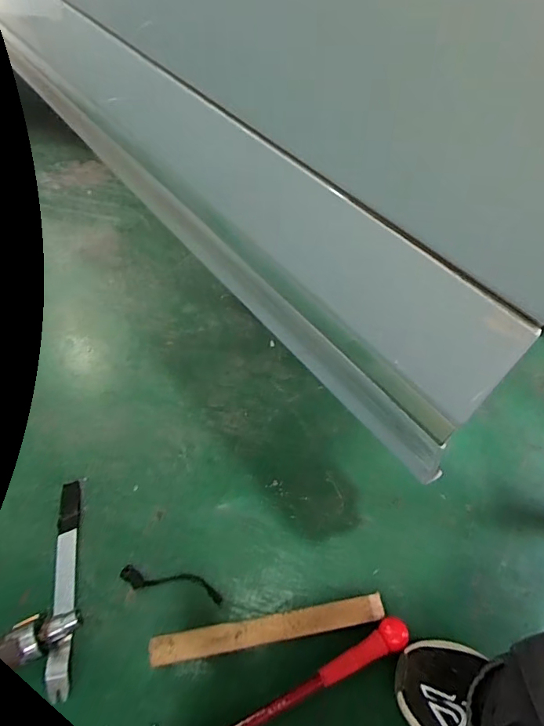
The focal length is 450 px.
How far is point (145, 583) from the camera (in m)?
0.56
